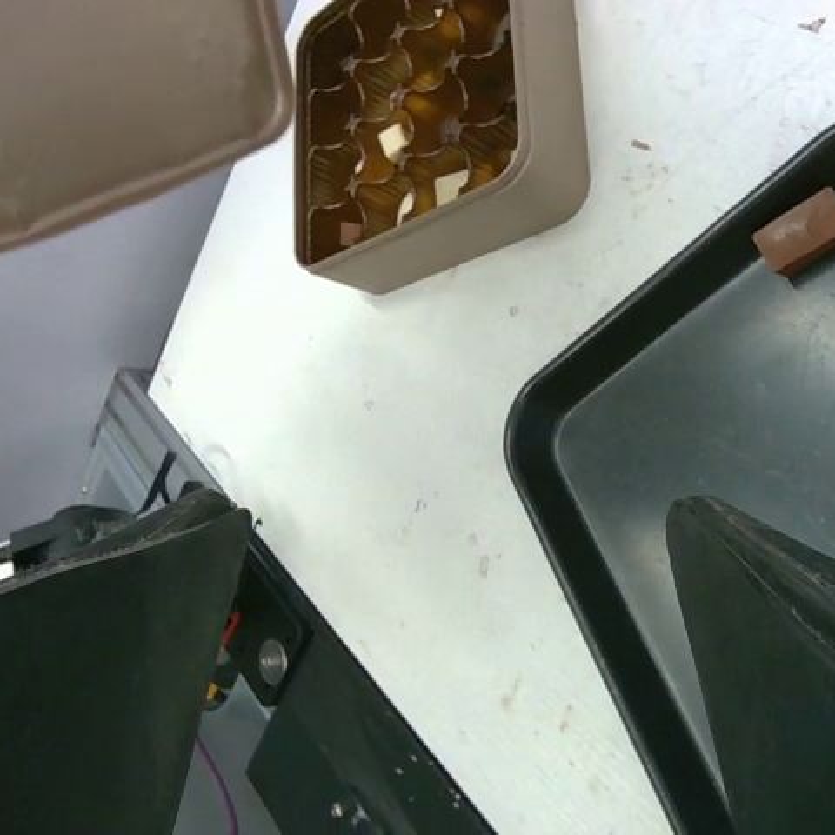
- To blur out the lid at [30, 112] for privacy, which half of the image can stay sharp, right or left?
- Right.
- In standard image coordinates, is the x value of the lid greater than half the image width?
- No.
